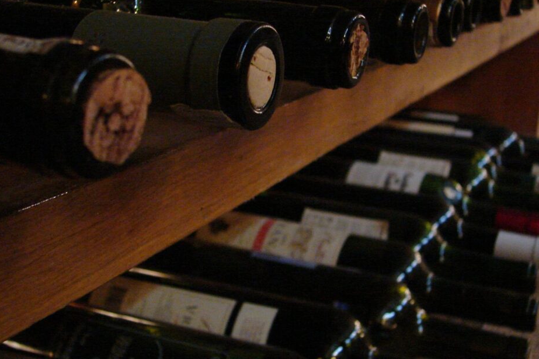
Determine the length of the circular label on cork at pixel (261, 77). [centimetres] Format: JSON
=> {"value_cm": 1.9}
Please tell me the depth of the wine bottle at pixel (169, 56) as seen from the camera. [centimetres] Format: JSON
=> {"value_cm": 31.9}
